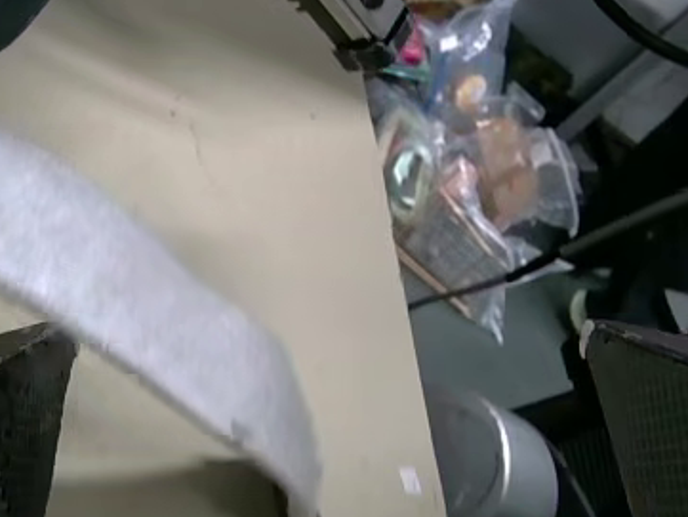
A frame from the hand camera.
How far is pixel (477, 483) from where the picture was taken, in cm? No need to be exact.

32

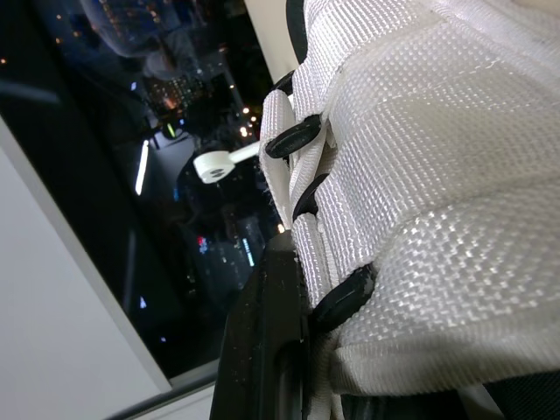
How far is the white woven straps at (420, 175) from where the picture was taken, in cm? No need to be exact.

5

